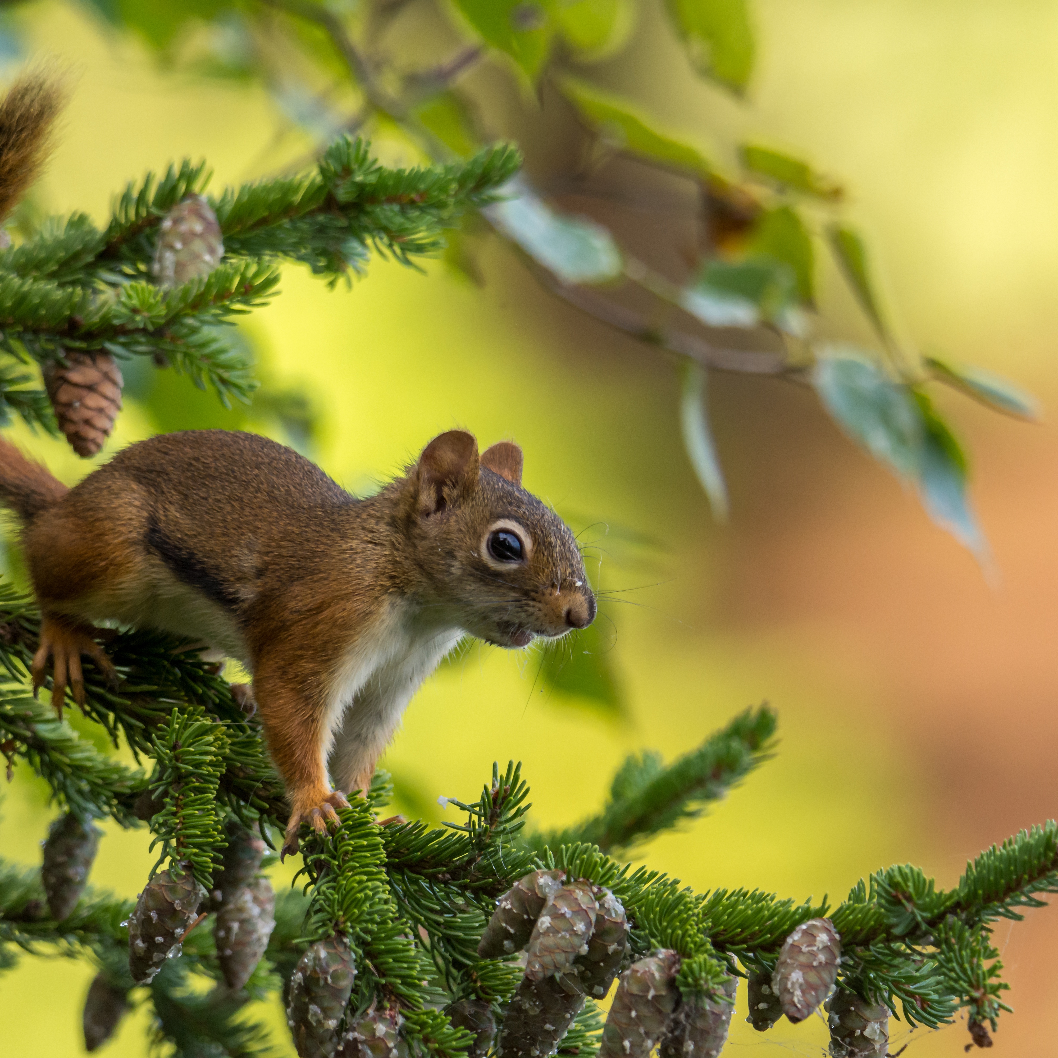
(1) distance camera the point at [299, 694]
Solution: about 530 millimeters
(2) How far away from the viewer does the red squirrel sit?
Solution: about 571 millimeters
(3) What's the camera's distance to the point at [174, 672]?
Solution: about 541 millimeters
